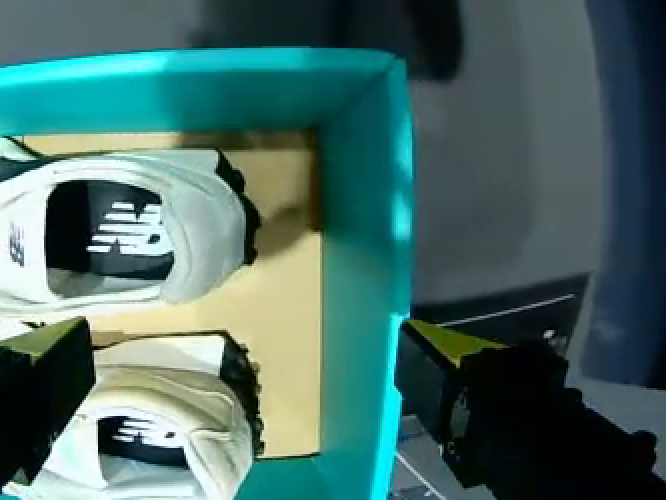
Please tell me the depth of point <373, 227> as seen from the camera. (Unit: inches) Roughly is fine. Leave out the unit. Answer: 7
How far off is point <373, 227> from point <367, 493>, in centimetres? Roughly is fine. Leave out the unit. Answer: 14
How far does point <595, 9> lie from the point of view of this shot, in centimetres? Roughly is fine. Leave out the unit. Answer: 32
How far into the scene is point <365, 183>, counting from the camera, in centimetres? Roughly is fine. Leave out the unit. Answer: 19
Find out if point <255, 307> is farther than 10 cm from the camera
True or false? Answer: true
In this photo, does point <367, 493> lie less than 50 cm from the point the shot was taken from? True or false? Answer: true
